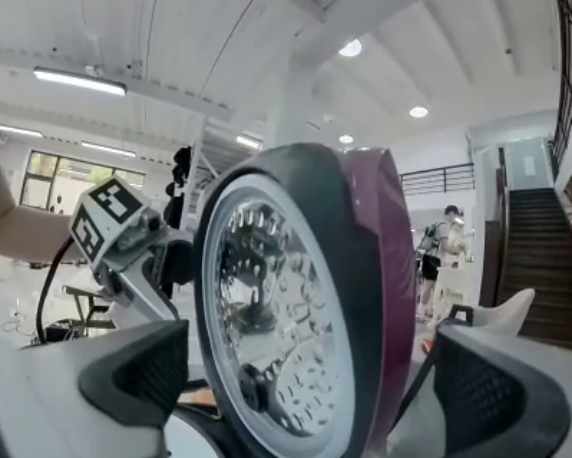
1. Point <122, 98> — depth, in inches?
97.8in
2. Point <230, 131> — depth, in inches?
113.6in
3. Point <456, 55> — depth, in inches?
128.3in
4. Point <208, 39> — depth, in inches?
60.6in
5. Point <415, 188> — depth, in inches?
228.5in
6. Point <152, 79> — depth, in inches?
82.8in
